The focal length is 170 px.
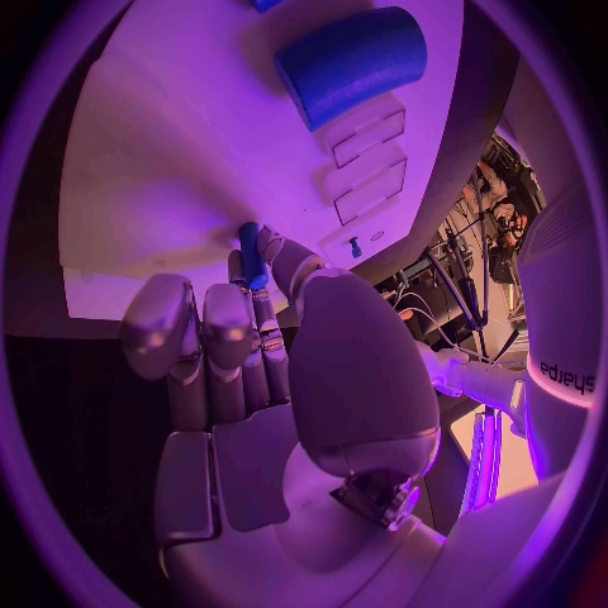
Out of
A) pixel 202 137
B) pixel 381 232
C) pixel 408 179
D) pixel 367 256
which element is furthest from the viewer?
pixel 367 256

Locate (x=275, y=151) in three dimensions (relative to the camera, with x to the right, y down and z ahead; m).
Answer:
(-0.015, -0.076, 0.090)

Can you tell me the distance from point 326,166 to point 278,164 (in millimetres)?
39

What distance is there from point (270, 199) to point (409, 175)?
15.4 centimetres

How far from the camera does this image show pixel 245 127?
0.229 ft

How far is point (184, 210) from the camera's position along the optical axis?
0.309 ft

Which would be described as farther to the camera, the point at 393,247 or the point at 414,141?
the point at 393,247

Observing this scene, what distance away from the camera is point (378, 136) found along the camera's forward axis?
0.085m

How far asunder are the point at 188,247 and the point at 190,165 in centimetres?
6.5

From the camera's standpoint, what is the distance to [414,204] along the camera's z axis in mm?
204

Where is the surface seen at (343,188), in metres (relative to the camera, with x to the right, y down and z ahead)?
(0.034, -0.070, 0.116)

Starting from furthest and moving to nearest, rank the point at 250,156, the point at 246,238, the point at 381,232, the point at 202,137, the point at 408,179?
the point at 381,232 → the point at 408,179 → the point at 246,238 → the point at 250,156 → the point at 202,137

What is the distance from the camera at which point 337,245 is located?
218 mm

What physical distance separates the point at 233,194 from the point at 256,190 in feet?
0.054

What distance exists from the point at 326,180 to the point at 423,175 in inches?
5.59

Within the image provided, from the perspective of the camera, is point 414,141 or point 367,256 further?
point 367,256

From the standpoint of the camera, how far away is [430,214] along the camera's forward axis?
0.259m

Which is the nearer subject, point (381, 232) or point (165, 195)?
point (165, 195)

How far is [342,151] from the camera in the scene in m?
0.091

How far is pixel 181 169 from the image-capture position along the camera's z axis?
0.071 meters

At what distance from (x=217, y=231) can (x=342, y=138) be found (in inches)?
4.24

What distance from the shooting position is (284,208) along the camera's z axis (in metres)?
0.136

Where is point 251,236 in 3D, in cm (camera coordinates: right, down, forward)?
(-3.5, -3.9, 11.9)
